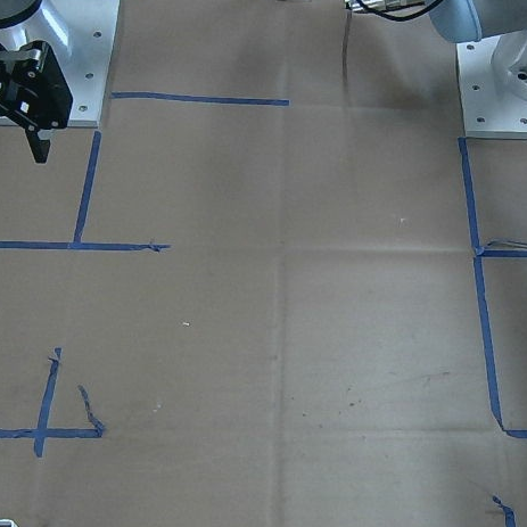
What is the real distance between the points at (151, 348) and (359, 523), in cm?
30.4
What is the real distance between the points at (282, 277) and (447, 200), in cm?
24.3
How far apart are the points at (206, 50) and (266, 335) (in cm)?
47.7
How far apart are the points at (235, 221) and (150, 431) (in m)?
0.288
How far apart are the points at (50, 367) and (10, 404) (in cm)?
5.7
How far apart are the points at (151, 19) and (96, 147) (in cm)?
24.8
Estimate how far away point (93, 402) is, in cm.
86.4
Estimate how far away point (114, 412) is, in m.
0.857
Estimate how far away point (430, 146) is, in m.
1.063
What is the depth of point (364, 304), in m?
0.942
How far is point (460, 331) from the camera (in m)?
0.929
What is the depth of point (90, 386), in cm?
87.0
